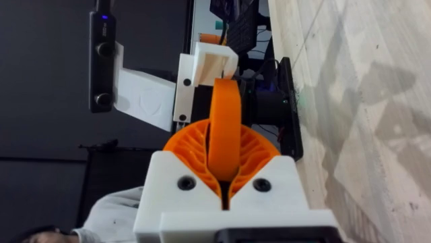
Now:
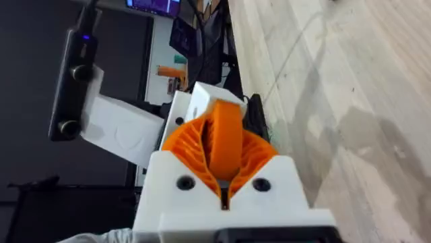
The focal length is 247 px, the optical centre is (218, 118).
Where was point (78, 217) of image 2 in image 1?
[134, 175]
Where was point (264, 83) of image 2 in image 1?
[294, 45]
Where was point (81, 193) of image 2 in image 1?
[135, 155]
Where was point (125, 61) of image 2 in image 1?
[169, 31]
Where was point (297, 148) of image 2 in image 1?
[321, 111]
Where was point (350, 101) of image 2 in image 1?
[373, 59]
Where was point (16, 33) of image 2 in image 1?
[72, 12]
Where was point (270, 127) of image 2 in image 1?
[297, 91]
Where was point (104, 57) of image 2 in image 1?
[149, 28]
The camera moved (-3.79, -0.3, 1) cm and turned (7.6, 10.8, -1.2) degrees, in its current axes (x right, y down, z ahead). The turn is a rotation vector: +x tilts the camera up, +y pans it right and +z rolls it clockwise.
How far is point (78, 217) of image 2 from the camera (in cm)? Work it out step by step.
Match in image 1: (134, 175)
Lens distortion: small
With the camera's turn undone = (134, 175) rotated by (-7.6, -10.8, 1.2) degrees = (71, 215)
Disparity in x = 71 - 78 = -7 px, too small to triangulate
Estimated depth ≈ 126.3 cm
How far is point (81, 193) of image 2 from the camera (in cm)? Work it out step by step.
Match in image 1: (135, 155)
Lens distortion: small
With the camera's turn undone = (135, 155) rotated by (-7.6, -10.8, 1.2) degrees = (74, 192)
Disparity in x = 74 - 81 = -7 px, too small to triangulate
Estimated depth ≈ 138.3 cm
